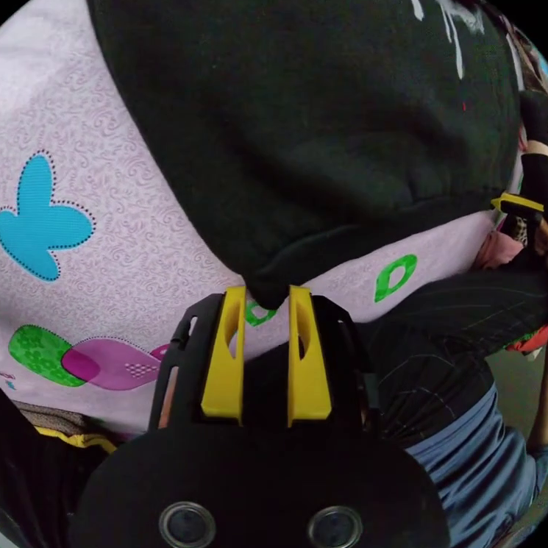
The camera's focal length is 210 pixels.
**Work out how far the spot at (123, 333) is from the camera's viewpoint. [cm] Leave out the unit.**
17.4

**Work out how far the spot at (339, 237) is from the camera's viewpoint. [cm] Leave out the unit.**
18.1

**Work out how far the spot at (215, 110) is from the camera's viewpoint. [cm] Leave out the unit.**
9.1

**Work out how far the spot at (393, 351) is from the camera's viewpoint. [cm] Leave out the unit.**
26.9

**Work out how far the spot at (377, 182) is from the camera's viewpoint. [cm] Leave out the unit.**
15.0

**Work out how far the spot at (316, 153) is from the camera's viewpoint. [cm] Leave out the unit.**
12.4

